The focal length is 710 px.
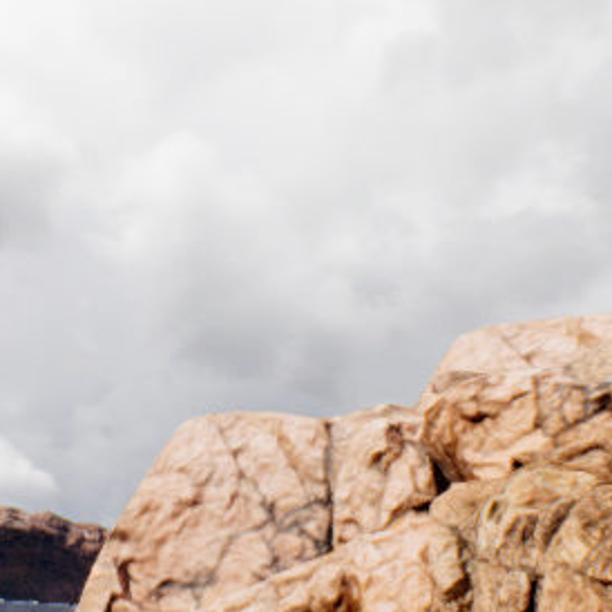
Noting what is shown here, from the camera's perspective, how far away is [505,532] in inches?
1964

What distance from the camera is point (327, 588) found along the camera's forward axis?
61621mm

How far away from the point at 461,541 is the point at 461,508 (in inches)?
171

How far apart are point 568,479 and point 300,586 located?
25288 mm

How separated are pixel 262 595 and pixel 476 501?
808 inches

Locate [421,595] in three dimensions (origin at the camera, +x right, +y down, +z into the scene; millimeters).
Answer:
(7820, 22314, 60679)

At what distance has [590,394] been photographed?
226 ft

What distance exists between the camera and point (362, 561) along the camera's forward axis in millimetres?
64593

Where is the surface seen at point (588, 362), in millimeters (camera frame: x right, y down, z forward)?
(24352, 4856, 73406)

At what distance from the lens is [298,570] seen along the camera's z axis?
69.4 meters

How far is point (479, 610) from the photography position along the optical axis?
49660mm

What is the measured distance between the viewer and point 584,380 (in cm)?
7126

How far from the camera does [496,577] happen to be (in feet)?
162

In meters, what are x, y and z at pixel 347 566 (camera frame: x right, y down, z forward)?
(2.43, 21.93, 64.65)

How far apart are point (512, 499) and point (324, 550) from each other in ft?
121

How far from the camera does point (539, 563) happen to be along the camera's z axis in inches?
1901
